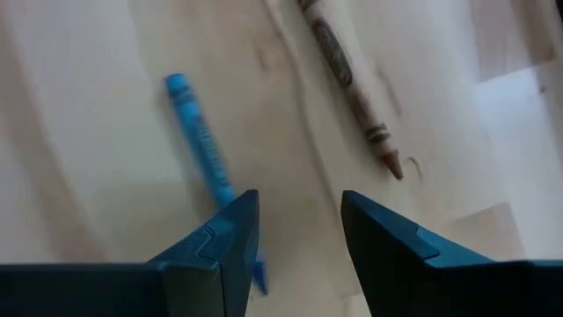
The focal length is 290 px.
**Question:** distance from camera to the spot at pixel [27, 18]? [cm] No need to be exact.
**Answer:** 11 centimetres.

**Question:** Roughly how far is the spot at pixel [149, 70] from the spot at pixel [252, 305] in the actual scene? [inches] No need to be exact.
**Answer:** 4 inches.

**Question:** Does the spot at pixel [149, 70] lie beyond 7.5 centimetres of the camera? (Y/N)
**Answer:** Y.

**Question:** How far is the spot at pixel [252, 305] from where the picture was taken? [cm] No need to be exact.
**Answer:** 12 centimetres.

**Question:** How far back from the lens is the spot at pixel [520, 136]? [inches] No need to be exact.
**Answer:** 5 inches.

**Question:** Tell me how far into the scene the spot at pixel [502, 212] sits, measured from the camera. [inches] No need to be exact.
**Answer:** 5 inches.

